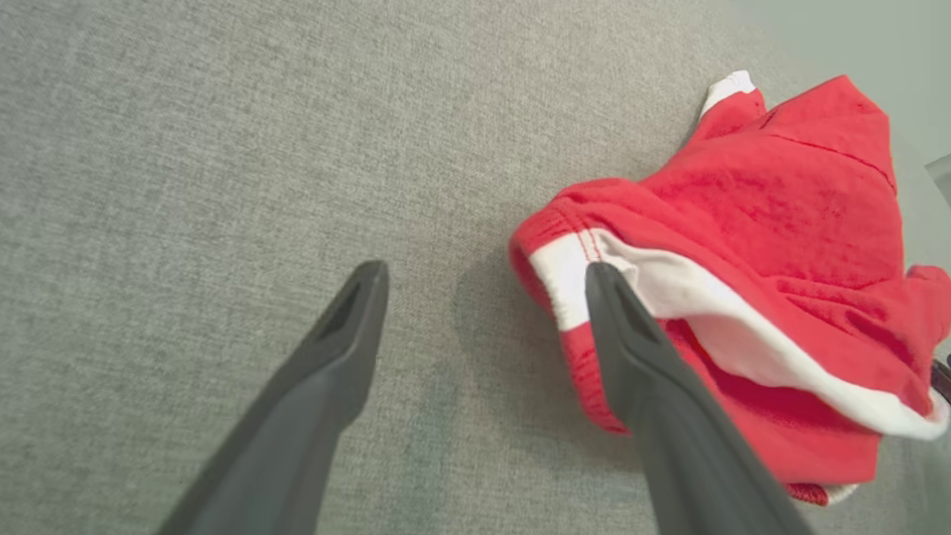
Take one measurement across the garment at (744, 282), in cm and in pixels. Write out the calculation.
True size ≈ 13.1 cm
Endpoints: (679, 151), (848, 492)
Size in pixels = √((848 - 679)² + (492 - 151)²) = 381 px
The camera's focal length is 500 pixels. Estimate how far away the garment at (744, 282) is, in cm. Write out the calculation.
Distance = focal length · true size / size in pixels = 500 · 13.1 / 381 = 17.2 cm
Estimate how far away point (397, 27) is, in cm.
17.3
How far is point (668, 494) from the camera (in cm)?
6.9
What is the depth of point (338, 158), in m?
0.144
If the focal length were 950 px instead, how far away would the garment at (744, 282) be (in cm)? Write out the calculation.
Distance = focal length · true size / size in pixels = 950 · 13.1 / 381 = 32.7 cm
